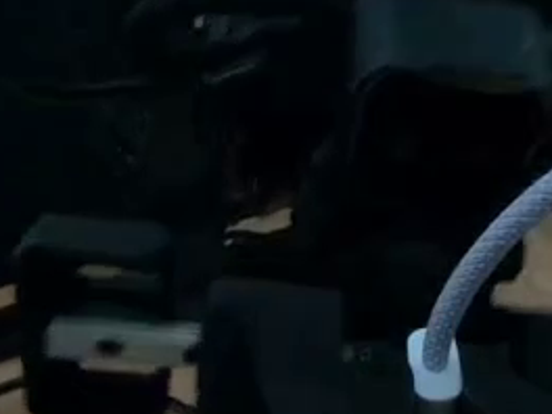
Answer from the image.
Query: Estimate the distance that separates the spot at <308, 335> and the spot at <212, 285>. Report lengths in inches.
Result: ~1.0 inches
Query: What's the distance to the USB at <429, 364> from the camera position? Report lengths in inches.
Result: ~3.6 inches
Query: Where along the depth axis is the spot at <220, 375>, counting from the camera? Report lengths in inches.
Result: ~5.9 inches
